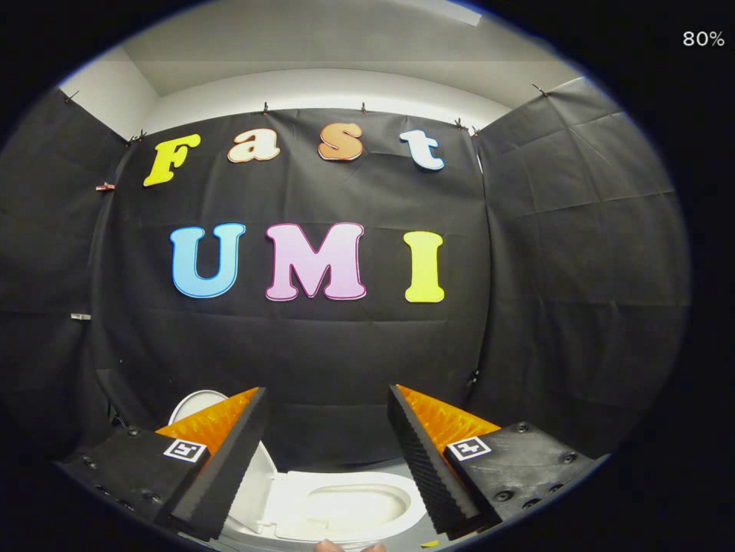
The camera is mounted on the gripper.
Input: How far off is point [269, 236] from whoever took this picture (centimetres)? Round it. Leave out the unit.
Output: 87
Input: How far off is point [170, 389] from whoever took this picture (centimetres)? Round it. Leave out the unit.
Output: 70
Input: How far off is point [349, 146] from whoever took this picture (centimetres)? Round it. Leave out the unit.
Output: 98
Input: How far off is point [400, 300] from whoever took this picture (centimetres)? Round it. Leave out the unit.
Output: 93
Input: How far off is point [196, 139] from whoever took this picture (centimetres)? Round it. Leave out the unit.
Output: 84
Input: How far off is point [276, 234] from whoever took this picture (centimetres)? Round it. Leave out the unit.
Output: 88
